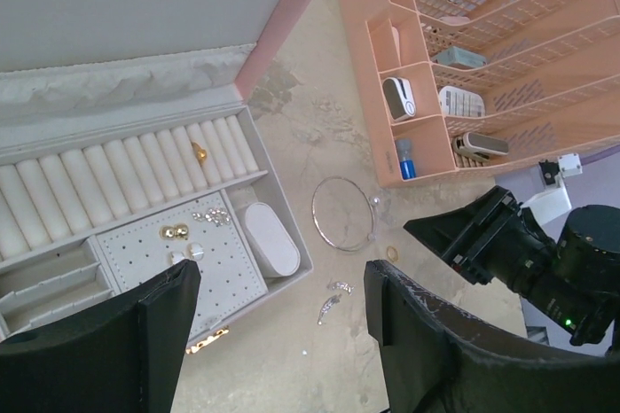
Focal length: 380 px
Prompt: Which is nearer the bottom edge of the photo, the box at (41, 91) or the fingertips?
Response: The fingertips.

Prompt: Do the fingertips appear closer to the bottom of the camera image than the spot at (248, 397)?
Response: No.

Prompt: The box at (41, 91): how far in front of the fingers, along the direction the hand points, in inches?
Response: About 4.6 in.

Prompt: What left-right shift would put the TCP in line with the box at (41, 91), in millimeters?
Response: Left: 148 mm.

